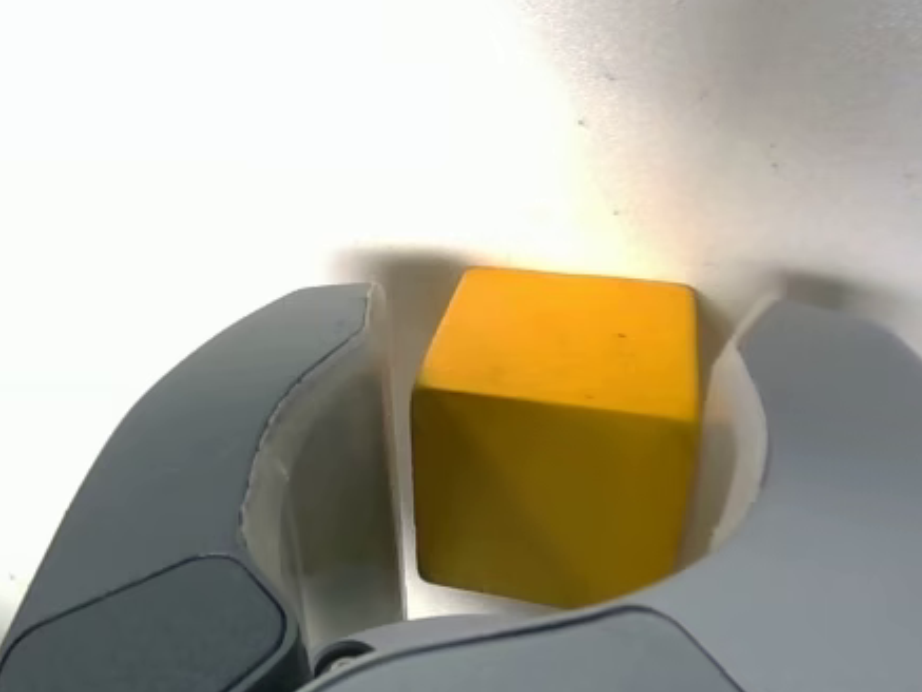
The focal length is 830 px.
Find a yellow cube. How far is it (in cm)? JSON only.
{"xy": [558, 389], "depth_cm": 11.6}
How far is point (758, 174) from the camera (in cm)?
12.7
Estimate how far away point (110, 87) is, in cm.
15.2
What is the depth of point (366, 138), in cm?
14.3
